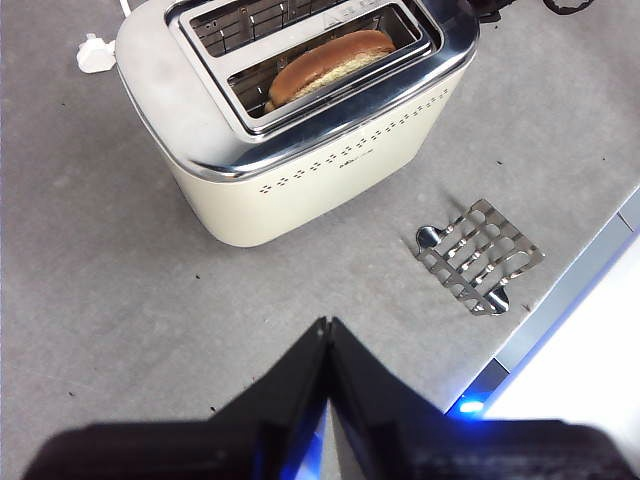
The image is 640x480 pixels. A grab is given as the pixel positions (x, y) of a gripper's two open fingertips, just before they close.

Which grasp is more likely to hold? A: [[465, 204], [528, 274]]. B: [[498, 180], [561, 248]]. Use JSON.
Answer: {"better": "A", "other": "misses"}

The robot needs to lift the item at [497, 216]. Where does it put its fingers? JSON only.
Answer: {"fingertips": [[472, 199], [525, 276]]}

